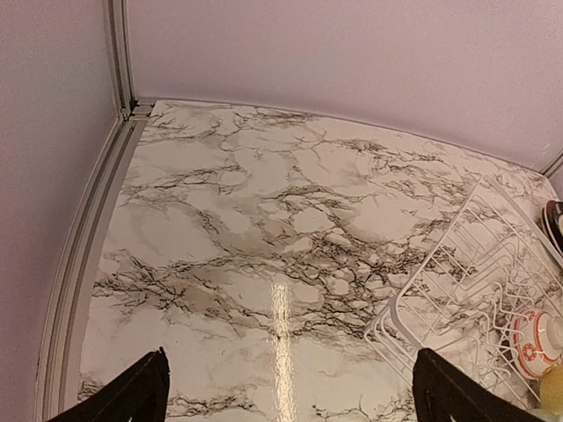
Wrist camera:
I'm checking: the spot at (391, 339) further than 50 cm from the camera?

No

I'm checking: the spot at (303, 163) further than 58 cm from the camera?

No

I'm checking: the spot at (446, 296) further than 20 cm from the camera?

Yes

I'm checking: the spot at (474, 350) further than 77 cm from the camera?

No

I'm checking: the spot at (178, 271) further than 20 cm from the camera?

Yes

